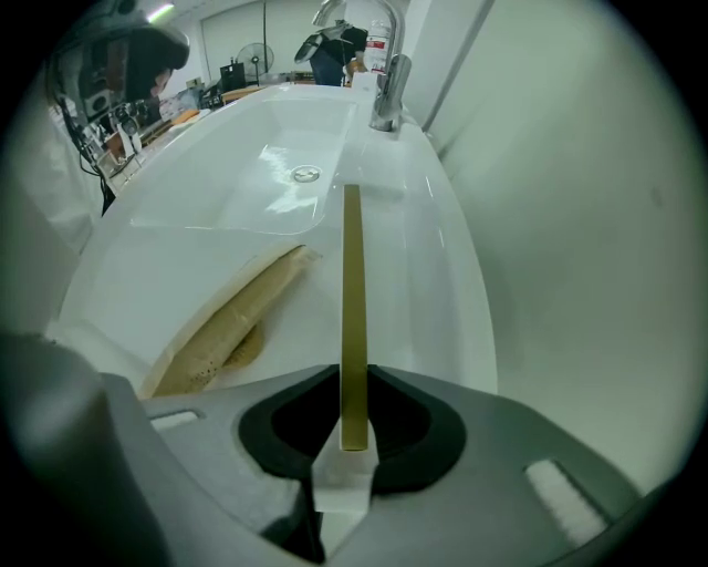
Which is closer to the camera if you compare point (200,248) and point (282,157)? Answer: Point (200,248)
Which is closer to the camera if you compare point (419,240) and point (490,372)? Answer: Point (490,372)
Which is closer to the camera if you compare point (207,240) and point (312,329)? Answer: Point (312,329)
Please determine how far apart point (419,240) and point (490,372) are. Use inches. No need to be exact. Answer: 4 inches
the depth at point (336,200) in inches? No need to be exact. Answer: 7 inches
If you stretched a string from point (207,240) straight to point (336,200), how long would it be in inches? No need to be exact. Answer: 6 inches
